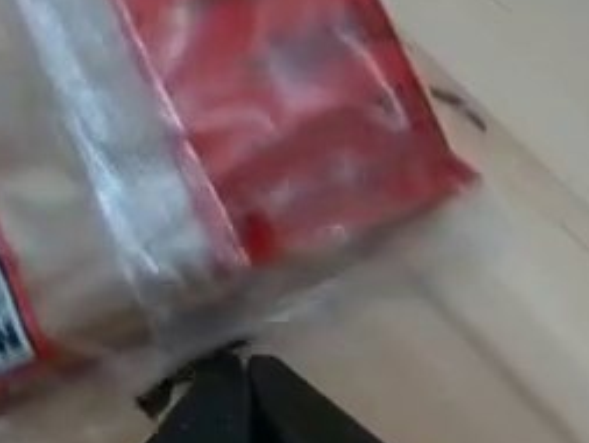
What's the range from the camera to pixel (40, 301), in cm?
9.7cm

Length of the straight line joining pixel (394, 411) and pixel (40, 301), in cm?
5.9cm

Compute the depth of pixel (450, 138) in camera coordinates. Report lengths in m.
0.135m

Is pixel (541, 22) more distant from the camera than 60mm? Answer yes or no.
yes

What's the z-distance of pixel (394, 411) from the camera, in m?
0.122m

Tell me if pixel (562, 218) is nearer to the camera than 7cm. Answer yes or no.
no

